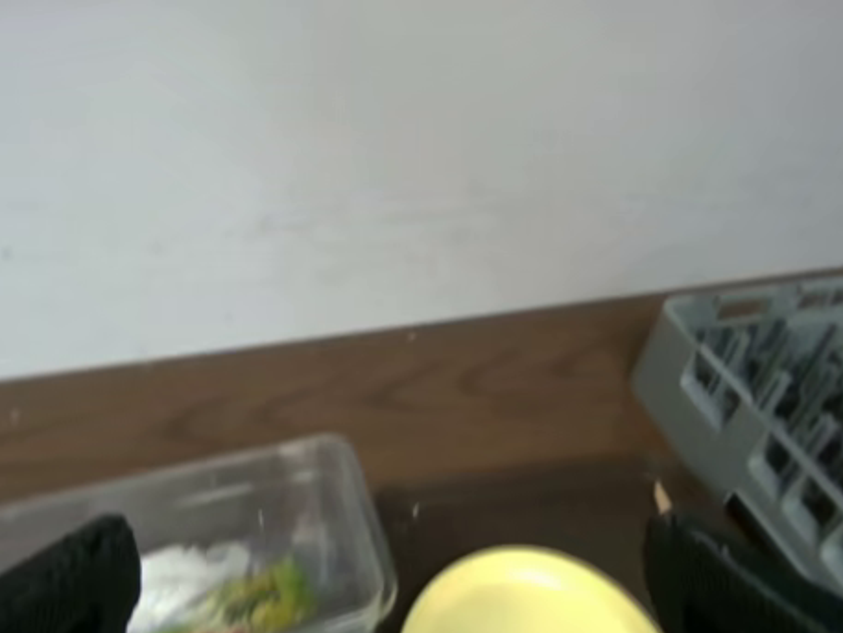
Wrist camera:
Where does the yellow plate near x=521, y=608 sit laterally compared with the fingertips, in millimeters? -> right 97 mm
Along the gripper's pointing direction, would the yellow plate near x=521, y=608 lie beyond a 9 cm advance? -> yes
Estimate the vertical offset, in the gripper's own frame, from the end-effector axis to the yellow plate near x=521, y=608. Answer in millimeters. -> down 296 mm
